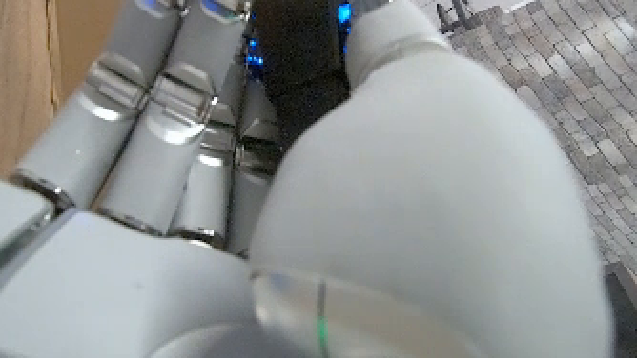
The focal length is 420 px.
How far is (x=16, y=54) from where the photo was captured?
8.18 inches

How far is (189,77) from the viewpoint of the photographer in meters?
0.096

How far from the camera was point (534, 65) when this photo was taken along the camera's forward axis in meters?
0.624

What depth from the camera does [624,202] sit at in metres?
0.522

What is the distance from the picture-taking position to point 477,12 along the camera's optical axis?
695mm

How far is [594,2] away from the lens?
627 millimetres

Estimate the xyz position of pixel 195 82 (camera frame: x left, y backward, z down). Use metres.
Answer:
(0.030, -0.096, -0.021)

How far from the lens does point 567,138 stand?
1.864 ft

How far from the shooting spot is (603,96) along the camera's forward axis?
0.572 m

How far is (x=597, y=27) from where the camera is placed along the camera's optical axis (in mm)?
611
